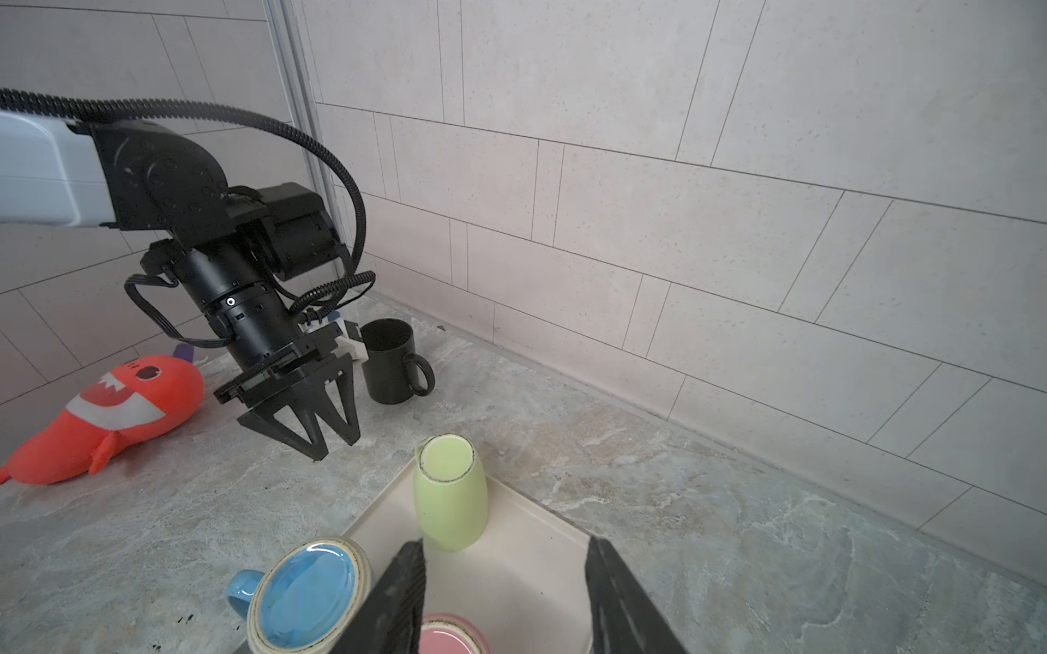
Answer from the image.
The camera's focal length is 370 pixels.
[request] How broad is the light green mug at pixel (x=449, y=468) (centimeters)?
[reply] 7.6
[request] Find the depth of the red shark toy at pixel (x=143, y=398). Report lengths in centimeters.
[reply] 46.0
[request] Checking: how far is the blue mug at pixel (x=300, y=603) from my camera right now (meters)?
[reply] 0.268
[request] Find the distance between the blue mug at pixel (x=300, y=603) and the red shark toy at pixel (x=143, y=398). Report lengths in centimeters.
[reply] 37.9
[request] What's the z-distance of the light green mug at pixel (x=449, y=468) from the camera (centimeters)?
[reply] 37.8
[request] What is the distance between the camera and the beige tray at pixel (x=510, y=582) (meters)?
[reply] 0.392
